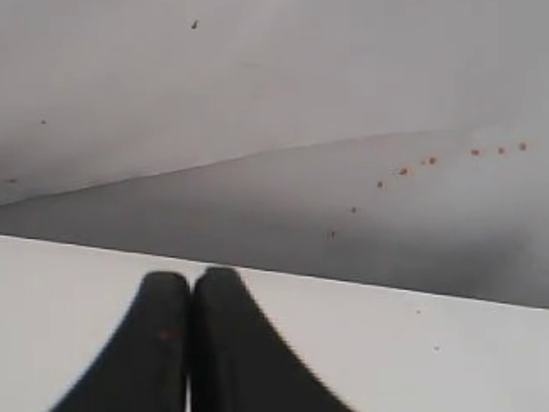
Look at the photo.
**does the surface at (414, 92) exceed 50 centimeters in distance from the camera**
Yes

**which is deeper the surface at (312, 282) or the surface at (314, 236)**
surface at (314, 236)

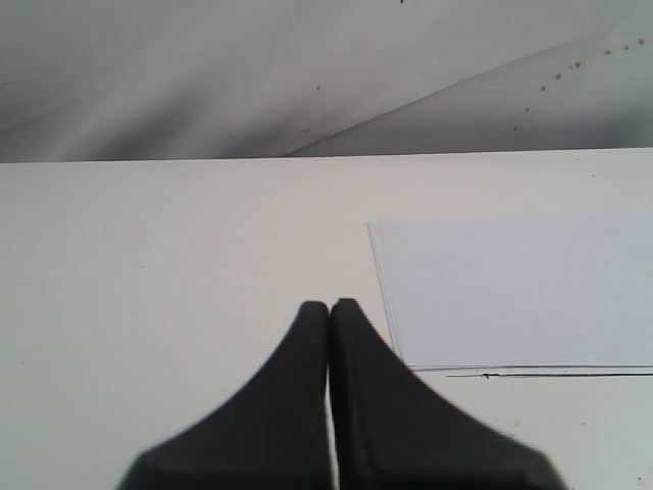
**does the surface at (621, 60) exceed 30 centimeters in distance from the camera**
Yes

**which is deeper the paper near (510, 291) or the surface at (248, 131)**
surface at (248, 131)

